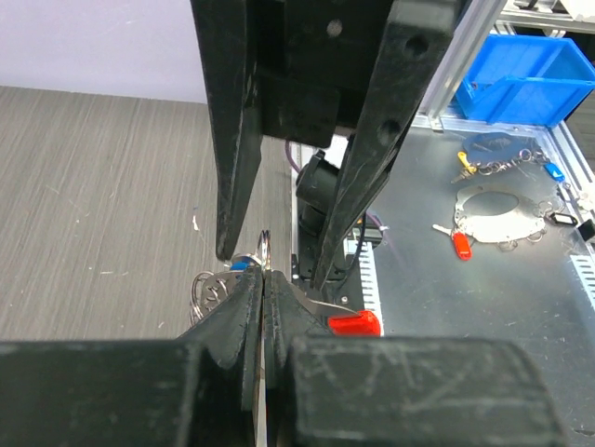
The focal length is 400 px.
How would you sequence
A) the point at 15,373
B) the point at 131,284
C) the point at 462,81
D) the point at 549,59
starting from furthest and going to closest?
the point at 549,59 → the point at 462,81 → the point at 131,284 → the point at 15,373

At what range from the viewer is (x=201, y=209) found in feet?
2.086

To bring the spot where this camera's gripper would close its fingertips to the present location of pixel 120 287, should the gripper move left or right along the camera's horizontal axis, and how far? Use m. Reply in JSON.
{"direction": "left", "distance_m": 0.234}

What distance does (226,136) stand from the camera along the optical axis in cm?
16.9

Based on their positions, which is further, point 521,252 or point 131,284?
point 521,252

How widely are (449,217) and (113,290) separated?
548 mm

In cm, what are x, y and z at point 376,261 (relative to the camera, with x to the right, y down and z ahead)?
(12.0, 5.8, 63.1)

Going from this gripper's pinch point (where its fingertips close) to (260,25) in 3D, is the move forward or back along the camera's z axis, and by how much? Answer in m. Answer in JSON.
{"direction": "forward", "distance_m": 0.020}

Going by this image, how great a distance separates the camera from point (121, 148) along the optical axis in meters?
0.682

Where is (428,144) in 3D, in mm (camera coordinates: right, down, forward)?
(252, -153, 801)

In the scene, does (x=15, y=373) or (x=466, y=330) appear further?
(x=466, y=330)

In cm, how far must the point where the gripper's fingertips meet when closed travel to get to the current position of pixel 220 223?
4.5

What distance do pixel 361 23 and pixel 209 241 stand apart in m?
0.495

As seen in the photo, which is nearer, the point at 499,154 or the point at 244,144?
the point at 244,144

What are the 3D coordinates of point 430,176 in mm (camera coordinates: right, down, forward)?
(241, -85, 751)

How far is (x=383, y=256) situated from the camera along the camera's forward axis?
2.091 ft

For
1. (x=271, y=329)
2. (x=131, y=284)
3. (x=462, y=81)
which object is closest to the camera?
(x=271, y=329)

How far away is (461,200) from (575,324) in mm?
250

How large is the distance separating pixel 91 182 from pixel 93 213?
6.6 cm

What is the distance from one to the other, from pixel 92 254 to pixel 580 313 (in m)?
0.734

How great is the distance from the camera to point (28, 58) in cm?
71.1

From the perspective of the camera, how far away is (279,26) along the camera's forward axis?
169mm

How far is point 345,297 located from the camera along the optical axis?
1.921 ft

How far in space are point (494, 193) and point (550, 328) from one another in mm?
249

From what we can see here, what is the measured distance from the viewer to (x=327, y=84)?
0.579 ft

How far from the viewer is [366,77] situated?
168 mm

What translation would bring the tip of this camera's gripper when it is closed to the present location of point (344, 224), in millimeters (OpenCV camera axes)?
(34, -18, 27)
